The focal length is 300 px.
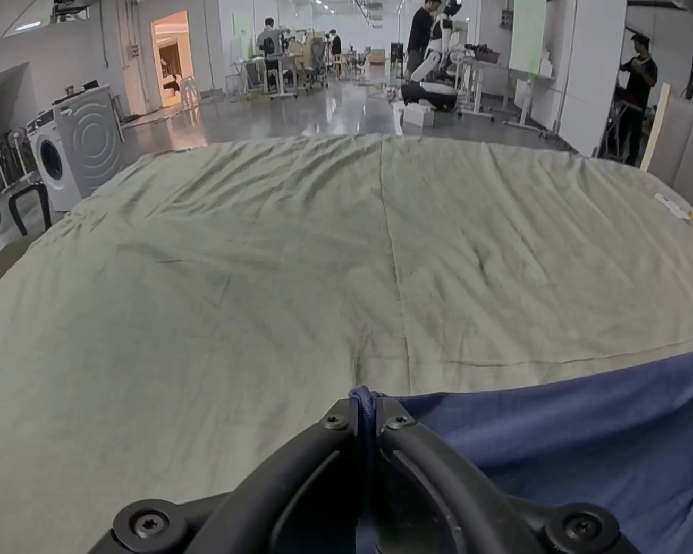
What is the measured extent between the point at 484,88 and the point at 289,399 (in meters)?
5.618

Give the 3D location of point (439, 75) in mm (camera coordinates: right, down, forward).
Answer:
(1156, -2599, 3199)

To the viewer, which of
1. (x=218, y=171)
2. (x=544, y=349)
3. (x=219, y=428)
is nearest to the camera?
(x=219, y=428)

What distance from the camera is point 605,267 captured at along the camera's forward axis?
1.176 feet

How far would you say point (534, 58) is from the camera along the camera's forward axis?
98.25 inches

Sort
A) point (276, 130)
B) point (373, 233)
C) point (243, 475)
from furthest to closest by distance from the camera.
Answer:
point (276, 130) → point (373, 233) → point (243, 475)

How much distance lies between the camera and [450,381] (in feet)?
0.835

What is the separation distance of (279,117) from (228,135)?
2.562 feet

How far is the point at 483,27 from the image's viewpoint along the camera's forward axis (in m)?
3.597

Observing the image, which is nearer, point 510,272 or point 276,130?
point 510,272

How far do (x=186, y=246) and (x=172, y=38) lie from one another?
25.426 feet

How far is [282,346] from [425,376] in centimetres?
14.1

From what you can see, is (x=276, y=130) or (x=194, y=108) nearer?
(x=276, y=130)

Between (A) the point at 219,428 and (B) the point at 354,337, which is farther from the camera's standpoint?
(B) the point at 354,337

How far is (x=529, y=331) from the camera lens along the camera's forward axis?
0.946 feet

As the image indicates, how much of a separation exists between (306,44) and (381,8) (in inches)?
78.53

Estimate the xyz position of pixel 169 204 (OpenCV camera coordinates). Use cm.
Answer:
(-36.8, -14.6, 54.9)

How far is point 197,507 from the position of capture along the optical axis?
53 millimetres

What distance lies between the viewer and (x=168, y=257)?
41.1 centimetres

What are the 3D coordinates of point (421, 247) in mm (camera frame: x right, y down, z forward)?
(102, -40, 405)

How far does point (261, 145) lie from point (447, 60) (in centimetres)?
354.5

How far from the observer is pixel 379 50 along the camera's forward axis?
535.3 centimetres

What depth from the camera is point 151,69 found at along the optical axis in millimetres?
4813
